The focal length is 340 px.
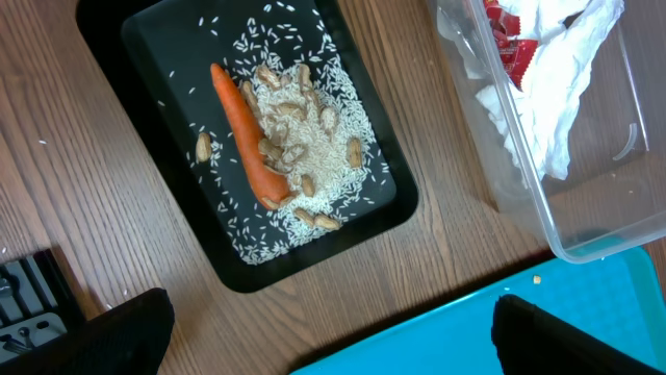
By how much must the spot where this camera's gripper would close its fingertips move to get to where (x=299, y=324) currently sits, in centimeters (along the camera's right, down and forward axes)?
(-3.6, 10.6, 25.1)

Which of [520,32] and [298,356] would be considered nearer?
[520,32]

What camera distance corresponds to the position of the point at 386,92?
313 mm

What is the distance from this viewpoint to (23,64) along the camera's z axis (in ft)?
0.975

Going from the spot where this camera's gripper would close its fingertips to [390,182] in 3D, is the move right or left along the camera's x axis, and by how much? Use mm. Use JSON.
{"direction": "right", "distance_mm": 54}

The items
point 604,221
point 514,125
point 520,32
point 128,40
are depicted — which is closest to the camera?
point 514,125

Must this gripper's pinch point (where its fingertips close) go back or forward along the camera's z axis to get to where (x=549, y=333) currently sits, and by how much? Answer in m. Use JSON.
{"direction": "back", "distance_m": 0.023}

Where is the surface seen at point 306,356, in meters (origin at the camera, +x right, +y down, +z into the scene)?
(-0.030, 0.176, 0.353)

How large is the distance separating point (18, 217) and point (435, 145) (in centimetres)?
40.2

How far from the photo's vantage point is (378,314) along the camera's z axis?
0.348m

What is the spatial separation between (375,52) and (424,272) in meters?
0.218

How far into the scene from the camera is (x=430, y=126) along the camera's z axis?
320 millimetres

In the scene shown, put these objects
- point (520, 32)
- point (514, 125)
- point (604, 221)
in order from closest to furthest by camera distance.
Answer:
point (514, 125), point (520, 32), point (604, 221)

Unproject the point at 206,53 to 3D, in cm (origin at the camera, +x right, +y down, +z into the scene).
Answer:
(-11.5, -12.1, 30.0)

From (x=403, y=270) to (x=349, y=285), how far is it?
0.187 ft

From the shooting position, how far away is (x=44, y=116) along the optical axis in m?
0.305

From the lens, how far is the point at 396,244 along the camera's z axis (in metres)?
0.337

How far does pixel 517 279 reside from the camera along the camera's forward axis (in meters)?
0.342

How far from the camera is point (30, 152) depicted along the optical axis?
309 mm

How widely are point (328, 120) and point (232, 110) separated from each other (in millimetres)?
85

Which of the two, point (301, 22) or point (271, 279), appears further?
point (271, 279)

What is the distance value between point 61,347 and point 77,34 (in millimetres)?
338

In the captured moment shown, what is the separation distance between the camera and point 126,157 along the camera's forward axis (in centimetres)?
31.3

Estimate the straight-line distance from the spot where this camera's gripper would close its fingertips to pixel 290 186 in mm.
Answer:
225

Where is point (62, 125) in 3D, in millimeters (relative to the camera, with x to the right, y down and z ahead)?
(-249, -58, 306)

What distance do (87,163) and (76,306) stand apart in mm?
143

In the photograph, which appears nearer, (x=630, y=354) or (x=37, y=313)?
(x=37, y=313)
